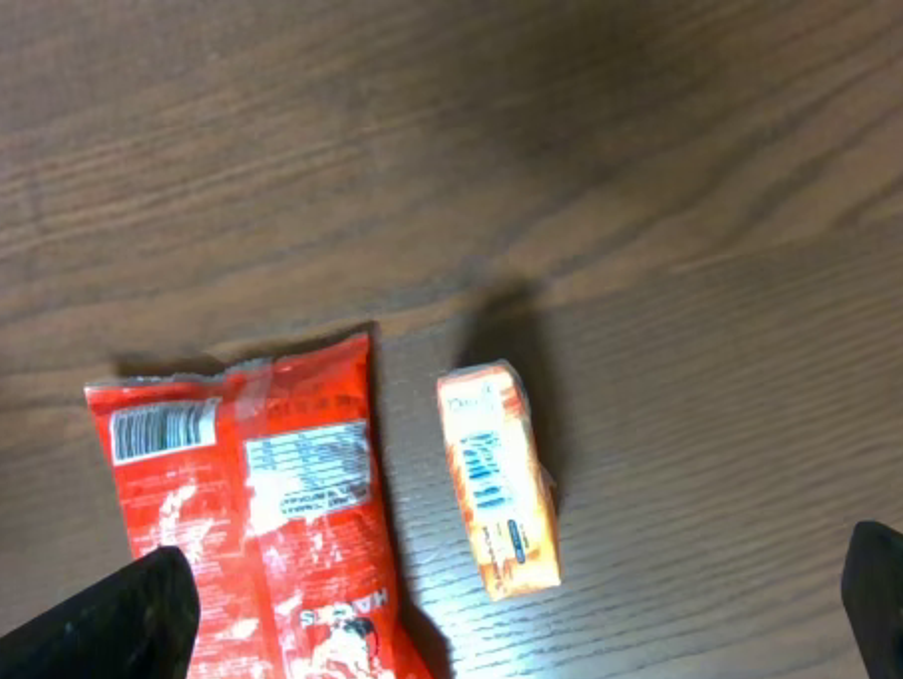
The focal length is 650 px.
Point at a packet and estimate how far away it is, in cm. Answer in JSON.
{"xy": [494, 464], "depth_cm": 20.8}
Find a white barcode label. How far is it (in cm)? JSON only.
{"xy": [158, 429], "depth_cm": 23.5}
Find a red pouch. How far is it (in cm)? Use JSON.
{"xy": [237, 447], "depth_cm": 23.2}
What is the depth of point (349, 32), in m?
0.261
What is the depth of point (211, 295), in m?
0.263
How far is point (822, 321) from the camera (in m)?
0.256
